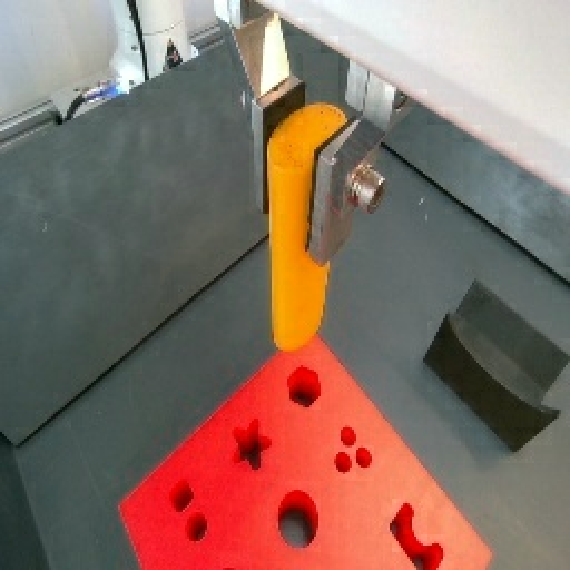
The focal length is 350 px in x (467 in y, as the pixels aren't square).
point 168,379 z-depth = 417mm
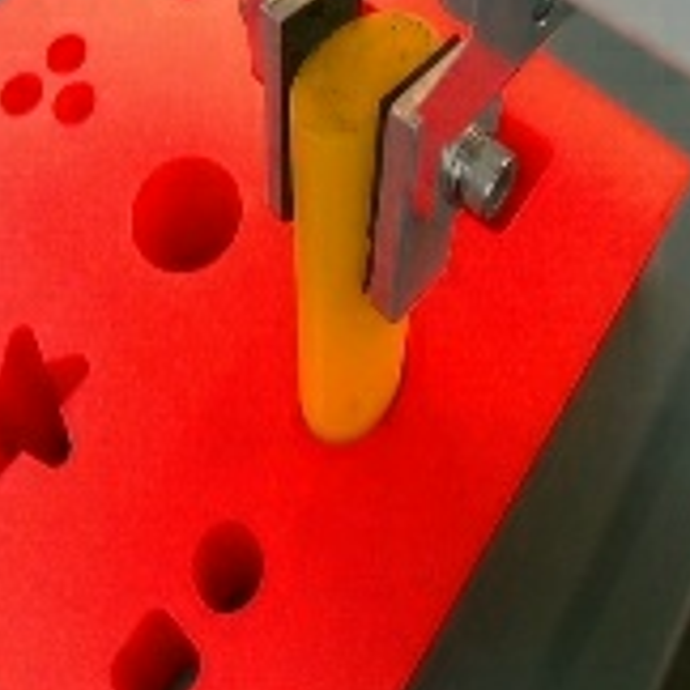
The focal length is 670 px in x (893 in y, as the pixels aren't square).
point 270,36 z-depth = 126mm
